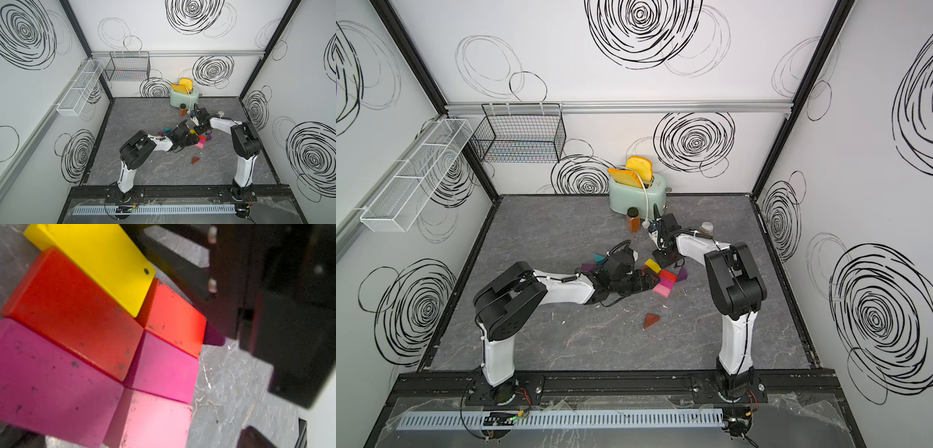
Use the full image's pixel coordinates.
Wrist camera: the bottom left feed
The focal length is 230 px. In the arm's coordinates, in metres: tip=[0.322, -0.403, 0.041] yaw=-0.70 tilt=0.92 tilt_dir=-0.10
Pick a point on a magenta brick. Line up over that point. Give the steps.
Magenta brick: pixel (34, 383)
Spot straight below the gripper: (113, 422)
Error right in the image: about -0.035 m
Error up in the image: about 0.026 m
Image right, in the arm's axes = (cos(yaw), sin(yaw)) = (cos(-0.70), sin(-0.70)) = (0.765, -0.644)
Image up, in the arm's axes = (-sin(yaw), cos(yaw)) = (0.644, 0.765)
Move = error right * image right + error up * image up = -0.035 * (0.765, -0.644) + 0.026 * (0.644, 0.765) = (-0.010, 0.042) m
New position = tip + move = (0.322, -0.403) + (-0.010, 0.042) = (0.312, -0.361) m
Distance to move = sqrt((-0.010)^2 + 0.042^2) = 0.043 m
Lined up to begin with (within 0.02 m)? 0.043 >= 0.02, so no
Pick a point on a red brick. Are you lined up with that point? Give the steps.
Red brick: pixel (70, 313)
Spot straight below the gripper: (113, 422)
Error right in the image: about -0.021 m
Error up in the image: about 0.049 m
Image right, in the arm's axes = (cos(yaw), sin(yaw)) = (cos(-0.70), sin(-0.70)) = (0.765, -0.644)
Image up, in the arm's axes = (-sin(yaw), cos(yaw)) = (0.644, 0.765)
Move = error right * image right + error up * image up = -0.021 * (0.765, -0.644) + 0.049 * (0.644, 0.765) = (0.015, 0.051) m
New position = tip + move = (0.322, -0.403) + (0.015, 0.051) = (0.337, -0.352) m
Distance to move = sqrt(0.015^2 + 0.051^2) = 0.053 m
Lined up (within 0.02 m)? 0.053 >= 0.02, so no
